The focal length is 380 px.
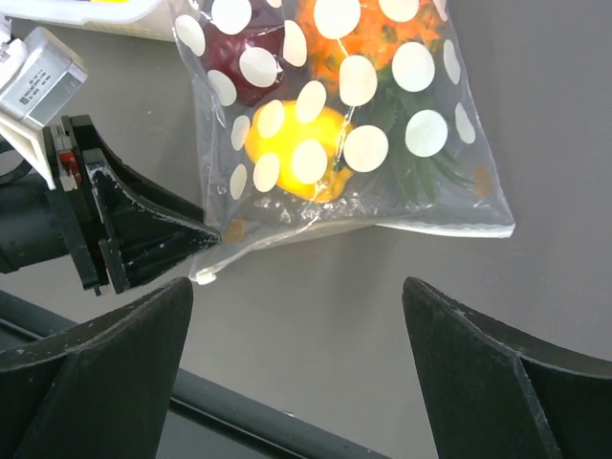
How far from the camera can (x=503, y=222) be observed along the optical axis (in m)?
0.293

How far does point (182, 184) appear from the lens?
1.191ft

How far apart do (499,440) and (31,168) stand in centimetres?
26.7

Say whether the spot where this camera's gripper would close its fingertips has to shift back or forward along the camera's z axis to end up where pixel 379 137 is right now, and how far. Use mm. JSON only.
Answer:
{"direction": "forward", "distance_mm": 93}

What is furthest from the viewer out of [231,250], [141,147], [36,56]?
[141,147]

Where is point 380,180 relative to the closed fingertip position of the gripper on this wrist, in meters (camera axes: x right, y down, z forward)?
(0.053, -0.055, 0.100)

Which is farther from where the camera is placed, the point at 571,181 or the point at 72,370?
the point at 571,181

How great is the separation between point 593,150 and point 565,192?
0.125 ft

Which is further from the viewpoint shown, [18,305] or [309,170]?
[18,305]

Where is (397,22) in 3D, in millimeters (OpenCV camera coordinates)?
(57, -132, 233)

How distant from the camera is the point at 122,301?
0.372 meters

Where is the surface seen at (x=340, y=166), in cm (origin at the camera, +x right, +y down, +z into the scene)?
(2.3, -4.4, 25.0)

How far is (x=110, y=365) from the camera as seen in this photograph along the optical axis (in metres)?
0.085

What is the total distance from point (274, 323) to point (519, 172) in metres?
0.242

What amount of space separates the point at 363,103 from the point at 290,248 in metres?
0.146

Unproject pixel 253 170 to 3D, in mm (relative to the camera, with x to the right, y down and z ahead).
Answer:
(-40, -47, 287)

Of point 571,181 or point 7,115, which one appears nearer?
point 7,115

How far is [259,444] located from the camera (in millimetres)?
336

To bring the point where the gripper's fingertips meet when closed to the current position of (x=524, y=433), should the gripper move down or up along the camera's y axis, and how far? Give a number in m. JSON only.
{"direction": "down", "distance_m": 0.017}

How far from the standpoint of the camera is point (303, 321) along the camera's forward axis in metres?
0.331

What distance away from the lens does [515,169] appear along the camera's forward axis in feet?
0.985

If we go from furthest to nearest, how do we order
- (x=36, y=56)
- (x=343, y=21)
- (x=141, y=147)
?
(x=141, y=147), (x=343, y=21), (x=36, y=56)

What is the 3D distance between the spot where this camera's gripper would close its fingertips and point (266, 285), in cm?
19.6

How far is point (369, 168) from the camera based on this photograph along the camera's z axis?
0.247 meters

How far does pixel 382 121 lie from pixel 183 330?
176 mm

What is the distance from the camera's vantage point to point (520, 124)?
0.988 ft

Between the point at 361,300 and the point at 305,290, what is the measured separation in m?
0.050
